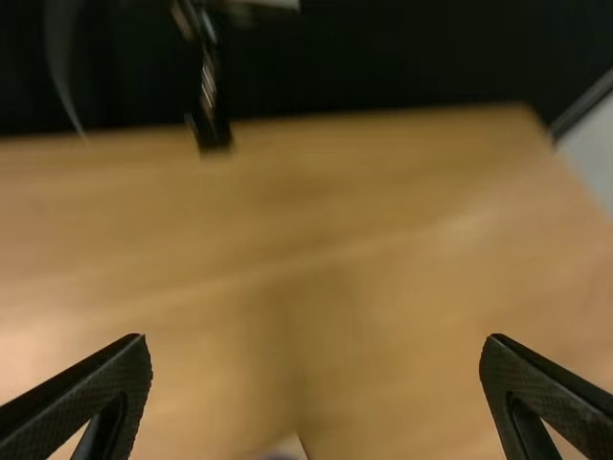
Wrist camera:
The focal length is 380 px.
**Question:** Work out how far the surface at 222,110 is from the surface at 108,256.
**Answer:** 24.2 cm

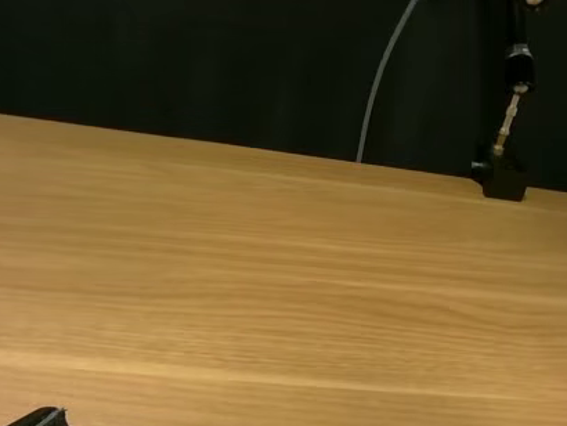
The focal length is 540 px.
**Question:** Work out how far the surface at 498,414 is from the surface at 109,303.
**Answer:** 25.0 cm

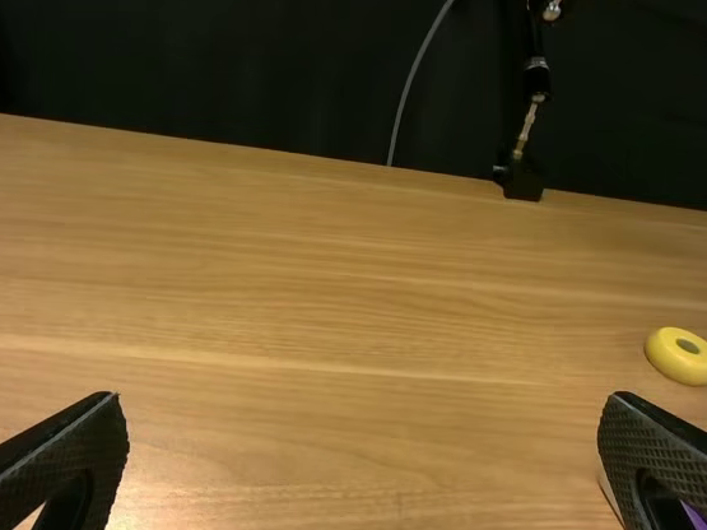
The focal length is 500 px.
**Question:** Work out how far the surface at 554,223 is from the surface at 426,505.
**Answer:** 40.1 cm

